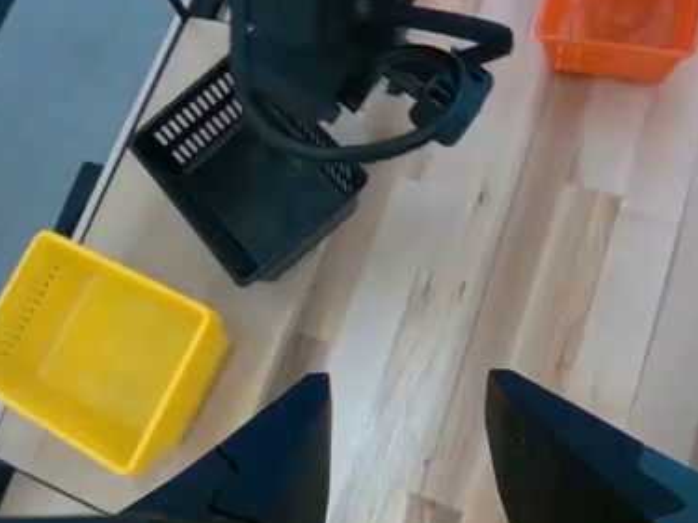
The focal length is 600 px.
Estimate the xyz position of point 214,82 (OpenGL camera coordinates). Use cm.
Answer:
(-10.2, 13.5, -46.4)

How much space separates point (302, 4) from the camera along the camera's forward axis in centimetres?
25.5

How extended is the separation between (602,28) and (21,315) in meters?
0.509

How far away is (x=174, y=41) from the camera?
1.846ft

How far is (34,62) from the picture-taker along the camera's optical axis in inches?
71.00

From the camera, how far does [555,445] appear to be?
0.075 meters

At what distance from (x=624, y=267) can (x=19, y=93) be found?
72.22 inches

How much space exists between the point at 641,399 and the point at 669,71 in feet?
0.801

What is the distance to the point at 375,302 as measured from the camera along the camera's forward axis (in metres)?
0.478

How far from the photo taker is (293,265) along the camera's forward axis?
1.540 ft

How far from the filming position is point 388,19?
29.1 centimetres

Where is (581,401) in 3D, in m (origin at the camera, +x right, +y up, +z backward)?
(0.166, -0.100, -0.423)

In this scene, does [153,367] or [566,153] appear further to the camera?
[566,153]

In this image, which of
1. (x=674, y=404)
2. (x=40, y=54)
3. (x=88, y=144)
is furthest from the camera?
(x=40, y=54)

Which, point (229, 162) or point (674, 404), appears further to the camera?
point (229, 162)

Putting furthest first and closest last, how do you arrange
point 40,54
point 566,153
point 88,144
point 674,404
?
point 40,54 → point 88,144 → point 566,153 → point 674,404

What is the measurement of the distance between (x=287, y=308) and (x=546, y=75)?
0.289 metres

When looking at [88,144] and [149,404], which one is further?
[88,144]

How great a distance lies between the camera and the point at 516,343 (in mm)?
445

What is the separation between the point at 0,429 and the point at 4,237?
4.279 ft

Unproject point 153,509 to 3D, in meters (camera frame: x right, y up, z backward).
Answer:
(-0.020, -0.025, -0.059)

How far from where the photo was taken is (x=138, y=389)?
1.424 ft

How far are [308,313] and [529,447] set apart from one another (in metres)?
0.410
